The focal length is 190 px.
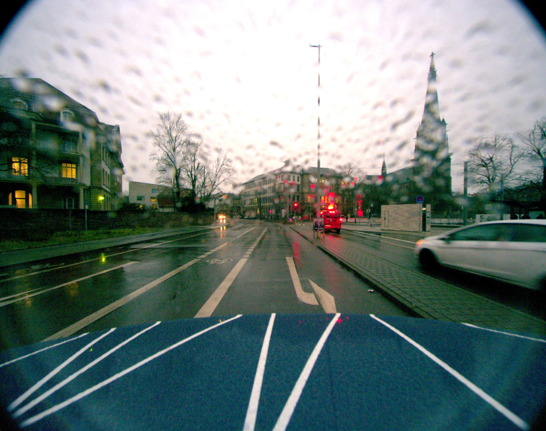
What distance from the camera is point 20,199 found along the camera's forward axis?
28.7 meters

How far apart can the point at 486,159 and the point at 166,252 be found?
6273 cm

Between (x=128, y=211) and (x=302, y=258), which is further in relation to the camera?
(x=128, y=211)

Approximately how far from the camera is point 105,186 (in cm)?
3489

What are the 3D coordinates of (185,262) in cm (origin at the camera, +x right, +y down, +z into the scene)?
(-341, 171, 735)

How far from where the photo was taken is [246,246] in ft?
36.6

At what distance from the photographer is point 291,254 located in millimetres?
8405

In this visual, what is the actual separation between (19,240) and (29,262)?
801cm

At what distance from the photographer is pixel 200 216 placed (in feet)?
115

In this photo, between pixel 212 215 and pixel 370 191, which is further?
pixel 370 191

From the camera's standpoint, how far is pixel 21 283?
17.4ft

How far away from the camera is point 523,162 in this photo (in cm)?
4413

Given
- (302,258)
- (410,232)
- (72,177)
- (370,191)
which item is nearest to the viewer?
(302,258)

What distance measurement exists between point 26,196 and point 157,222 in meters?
23.2

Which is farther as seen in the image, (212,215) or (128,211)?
(212,215)

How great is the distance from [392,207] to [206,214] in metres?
31.1

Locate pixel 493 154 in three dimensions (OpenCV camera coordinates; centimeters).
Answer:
(4849, -1387, 4229)

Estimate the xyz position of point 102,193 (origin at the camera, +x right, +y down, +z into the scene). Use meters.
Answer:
(-28.72, -4.00, 32.09)

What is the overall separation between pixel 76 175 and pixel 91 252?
3105 centimetres

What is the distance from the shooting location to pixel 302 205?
248 feet

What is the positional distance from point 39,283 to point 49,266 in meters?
2.94

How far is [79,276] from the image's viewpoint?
5836 mm

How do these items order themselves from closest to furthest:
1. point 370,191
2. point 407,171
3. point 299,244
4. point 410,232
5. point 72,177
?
point 299,244 → point 407,171 → point 410,232 → point 72,177 → point 370,191
